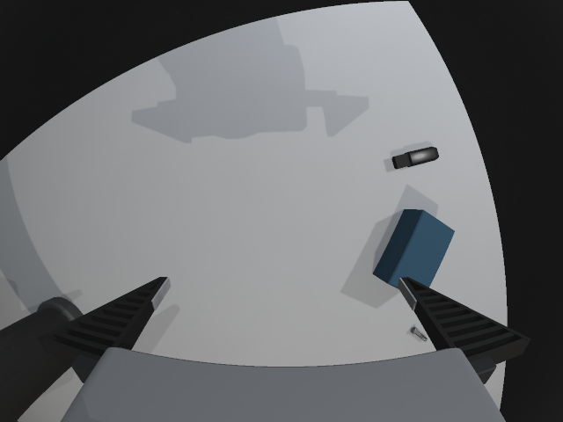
[INFO] farther of the block located at column 414, row 249 and the bolt located at column 418, row 333: bolt
[INFO] Euclidean the bolt located at column 418, row 333–the block located at column 414, row 249 (centimeters): 12
[INFO] the plug located at column 415, row 157 to the spot at pixel column 490, row 280 straight line (centimeters): 20
[INFO] the spot at pixel column 400, row 259 depth (centimeters): 22
[INFO] lens-to-spot at pixel column 291, row 246 distance (centimeters): 25
[INFO] nearer to lens (the spot at pixel column 62, row 75 / the plug located at column 415, row 157): plug located at column 415, row 157
